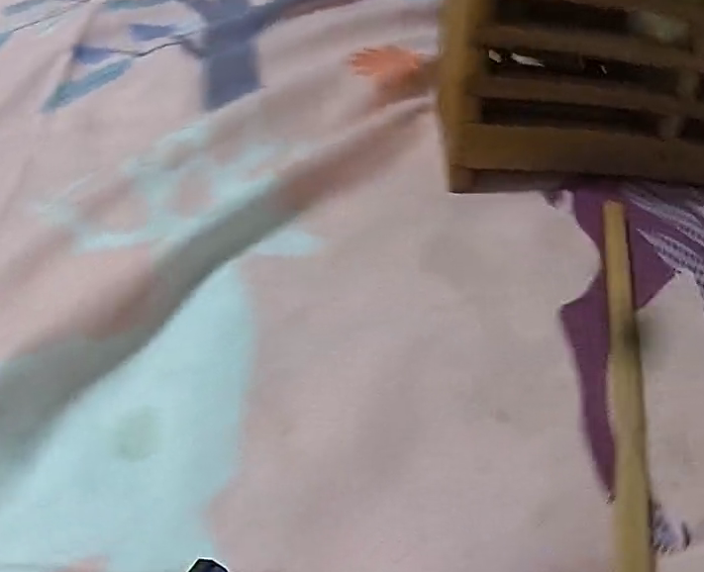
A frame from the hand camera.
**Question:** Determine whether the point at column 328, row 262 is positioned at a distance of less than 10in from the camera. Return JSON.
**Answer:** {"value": true}

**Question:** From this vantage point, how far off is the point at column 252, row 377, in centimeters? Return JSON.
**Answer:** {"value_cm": 14.2}

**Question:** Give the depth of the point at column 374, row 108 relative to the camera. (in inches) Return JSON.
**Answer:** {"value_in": 8.3}

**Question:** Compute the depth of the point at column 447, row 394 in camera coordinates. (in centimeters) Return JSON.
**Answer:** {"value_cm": 13.7}

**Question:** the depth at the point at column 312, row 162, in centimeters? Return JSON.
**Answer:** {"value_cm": 18.8}

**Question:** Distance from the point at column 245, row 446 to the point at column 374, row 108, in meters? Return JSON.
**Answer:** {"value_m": 0.131}

